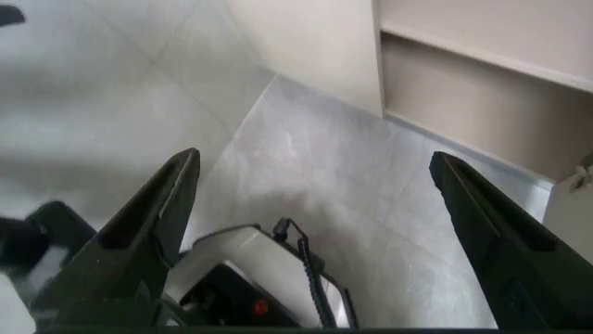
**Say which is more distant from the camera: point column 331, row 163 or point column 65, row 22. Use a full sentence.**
For point column 331, row 163 versus point column 65, row 22, the deeper object is point column 331, row 163.

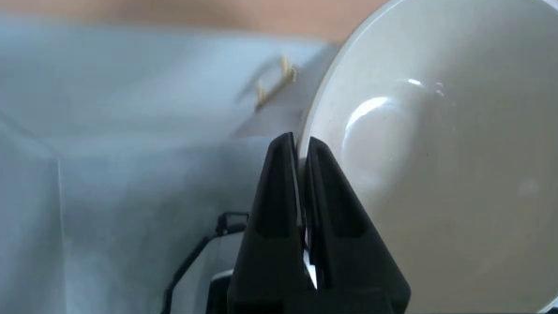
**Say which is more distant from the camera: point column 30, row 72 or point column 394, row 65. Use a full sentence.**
For point column 30, row 72 versus point column 394, row 65, the deeper object is point column 30, row 72.

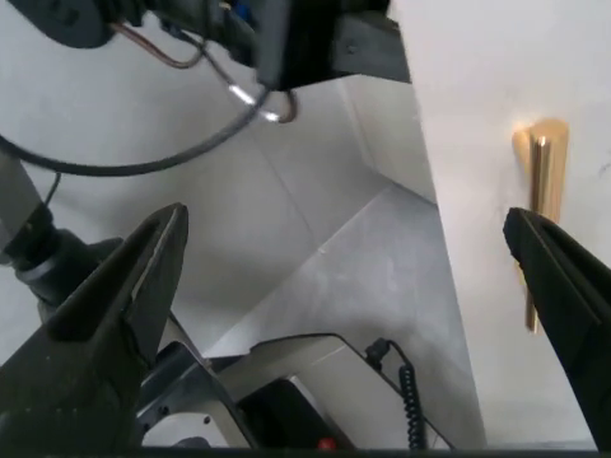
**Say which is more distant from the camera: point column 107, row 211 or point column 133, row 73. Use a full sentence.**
For point column 107, row 211 versus point column 133, row 73, the deeper object is point column 107, row 211.

